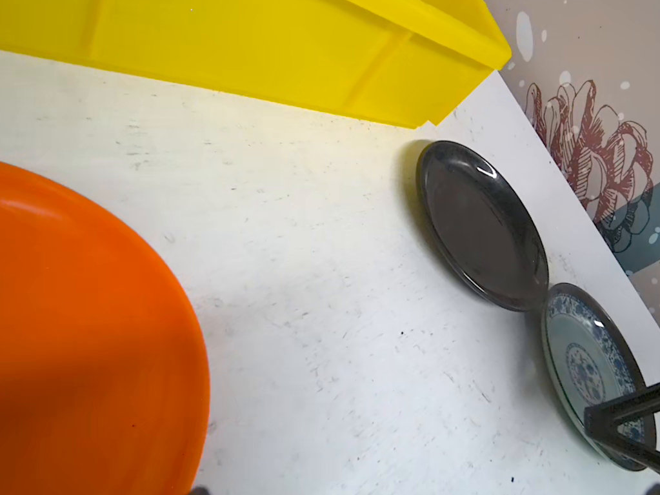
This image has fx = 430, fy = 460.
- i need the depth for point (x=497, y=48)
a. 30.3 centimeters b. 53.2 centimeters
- a
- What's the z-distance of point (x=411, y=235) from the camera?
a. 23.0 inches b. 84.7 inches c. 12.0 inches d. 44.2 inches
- c
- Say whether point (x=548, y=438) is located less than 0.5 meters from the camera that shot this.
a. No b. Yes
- b
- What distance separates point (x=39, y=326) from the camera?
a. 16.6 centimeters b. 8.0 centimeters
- a
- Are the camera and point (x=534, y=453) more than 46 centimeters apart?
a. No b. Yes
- a
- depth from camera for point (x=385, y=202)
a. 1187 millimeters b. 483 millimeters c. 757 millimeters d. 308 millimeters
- d
